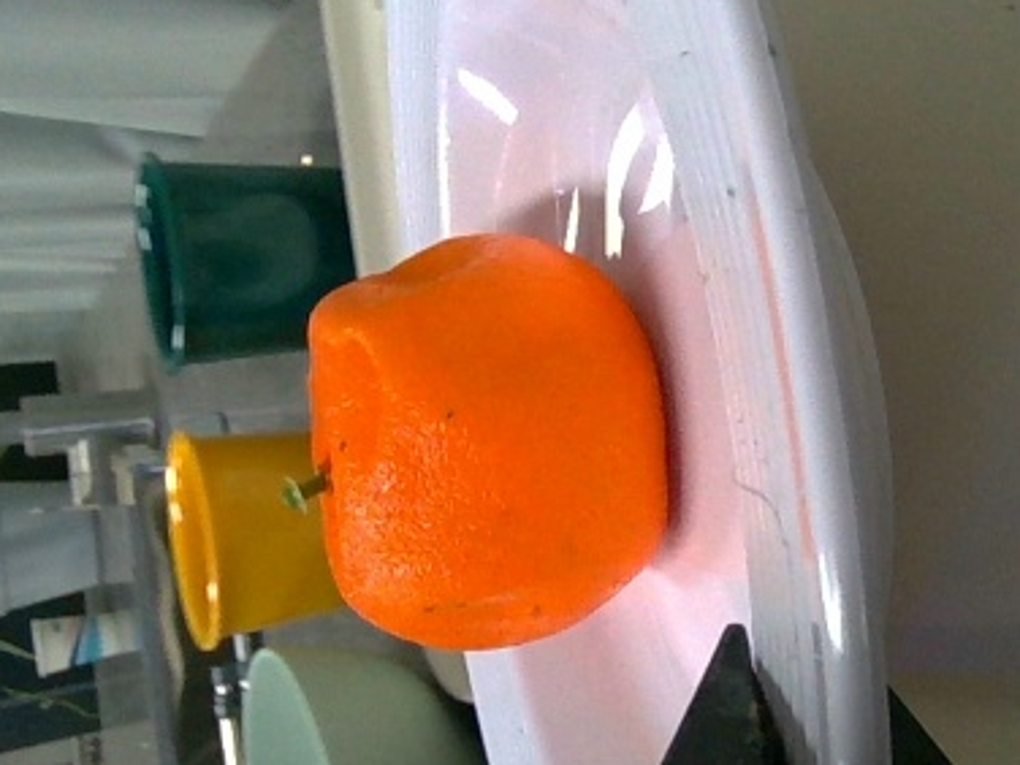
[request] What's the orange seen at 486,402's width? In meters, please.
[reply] Around 0.054 m.
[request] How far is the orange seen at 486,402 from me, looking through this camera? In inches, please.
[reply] Around 6.1 in.
